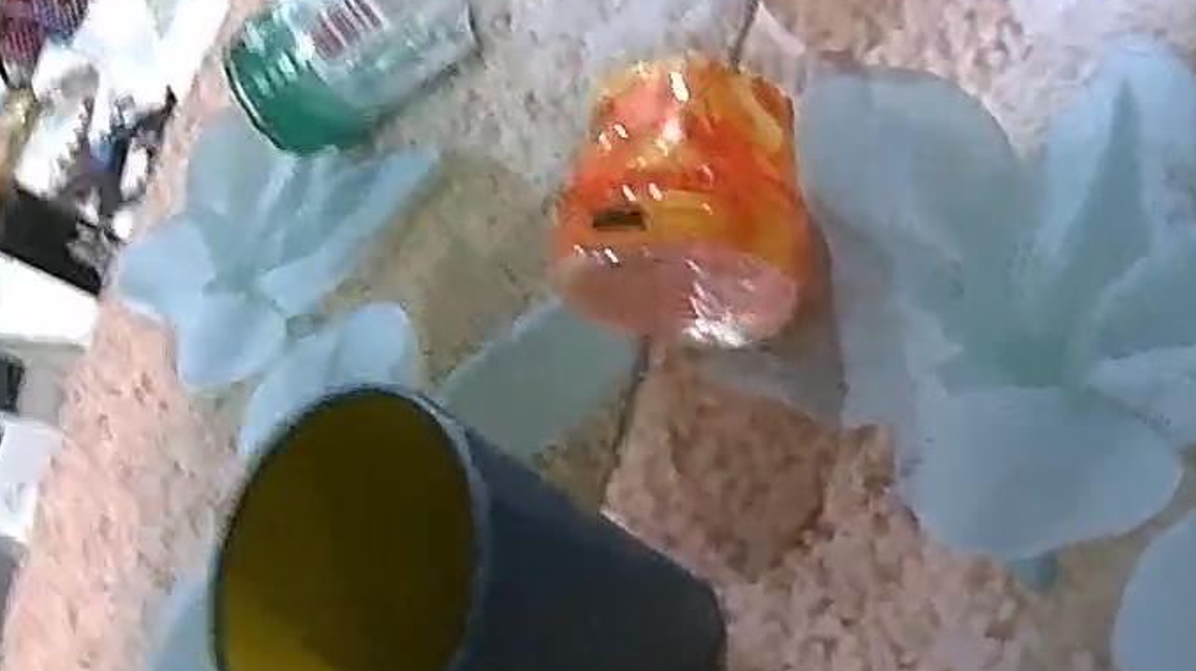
[request] Set the gripper width for the orange jar at (x=686, y=236): how wide is it? In cm, please.
[reply] about 6.0 centimetres
[request] How far apart, point to point, are the cup at (x=413, y=603) and the orange jar at (x=686, y=236)? In cm, please.
[reply] about 10.8 centimetres
